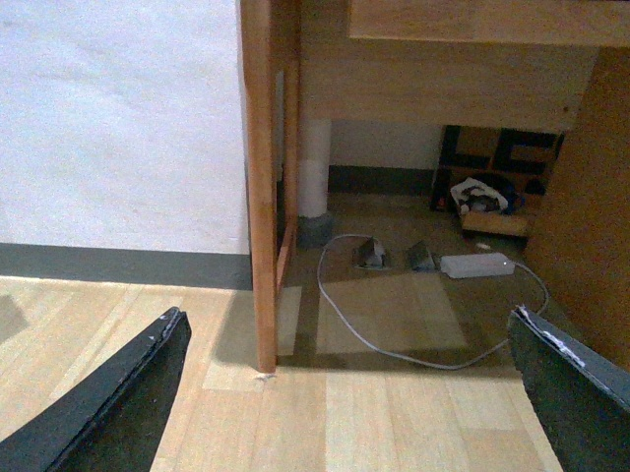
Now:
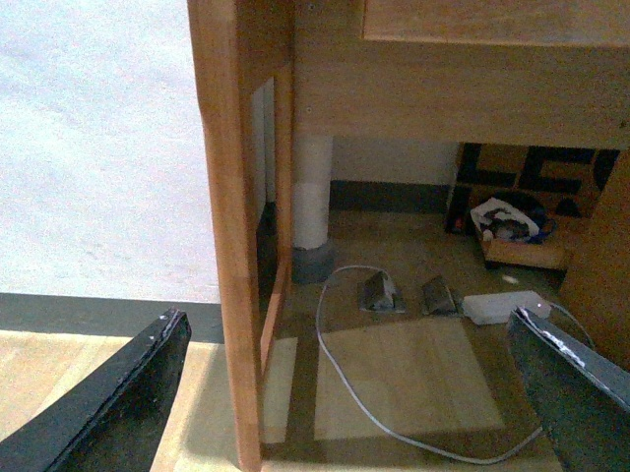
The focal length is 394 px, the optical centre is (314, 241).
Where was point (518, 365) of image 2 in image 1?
on the gripper
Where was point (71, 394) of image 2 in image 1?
on the gripper
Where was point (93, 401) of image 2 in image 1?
on the gripper
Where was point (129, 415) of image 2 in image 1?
on the gripper
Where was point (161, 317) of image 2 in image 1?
on the gripper
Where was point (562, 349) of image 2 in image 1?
on the gripper
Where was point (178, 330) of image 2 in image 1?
on the gripper
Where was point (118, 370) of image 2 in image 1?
on the gripper
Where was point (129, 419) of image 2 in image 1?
on the gripper
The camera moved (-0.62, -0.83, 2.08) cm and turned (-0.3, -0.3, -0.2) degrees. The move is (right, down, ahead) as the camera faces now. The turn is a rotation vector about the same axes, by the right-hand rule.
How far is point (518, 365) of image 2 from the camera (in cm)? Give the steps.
Match in image 1: it moves with the camera, so can't triangulate
Estimated depth ~ 9.8 cm
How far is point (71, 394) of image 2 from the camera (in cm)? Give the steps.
Match in image 1: it moves with the camera, so can't triangulate
Estimated depth ~ 7.0 cm
